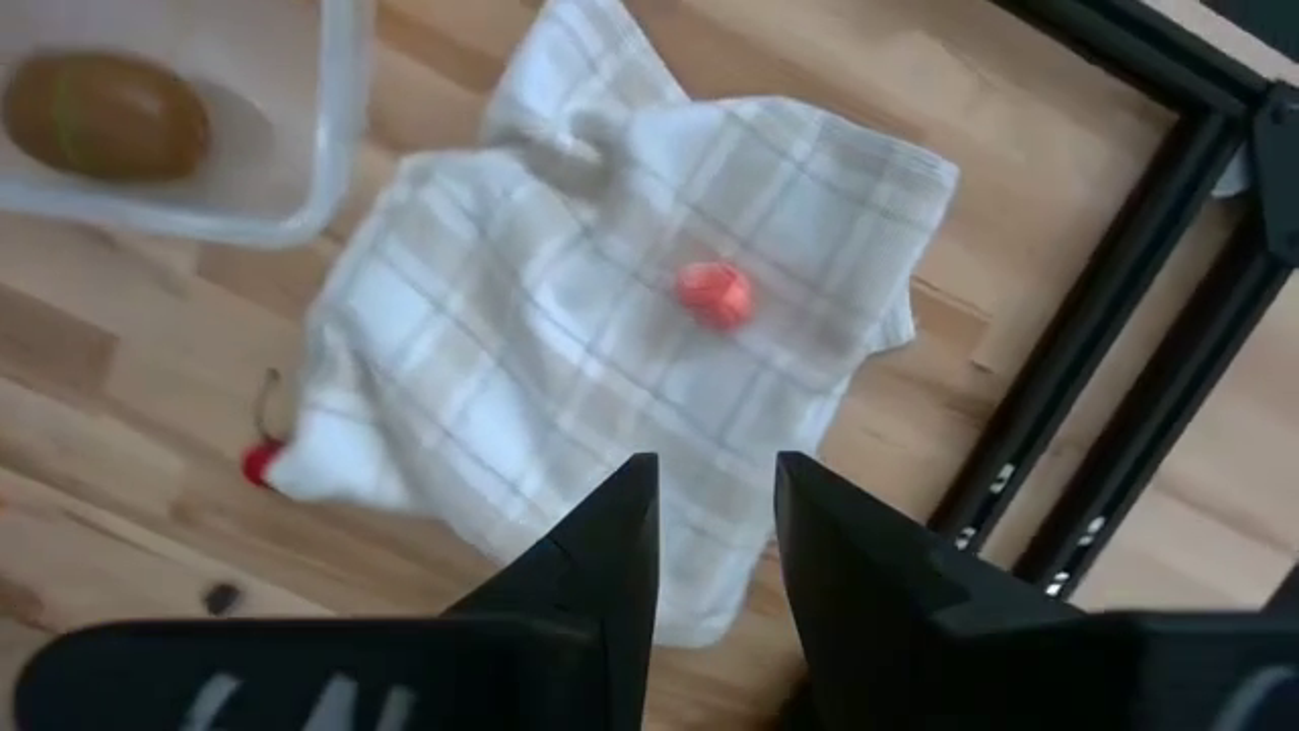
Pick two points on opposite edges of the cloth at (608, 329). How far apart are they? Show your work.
True size ≈ 21.4 cm
Edge pixels: (497, 559), (718, 103)
Size in pixels = √((718 - 497)² + (559 - 103)²) = 507 px
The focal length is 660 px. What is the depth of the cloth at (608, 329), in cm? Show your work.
Distance from the camera = focal length · true size / size in pixels = 660 · 21.4 / 507 = 27.9 cm
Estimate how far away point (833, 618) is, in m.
0.079
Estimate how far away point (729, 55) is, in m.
0.293
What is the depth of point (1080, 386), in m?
0.306
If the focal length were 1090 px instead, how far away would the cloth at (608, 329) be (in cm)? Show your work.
Distance from the camera = focal length · true size / size in pixels = 1090 · 21.4 / 507 = 46.0 cm
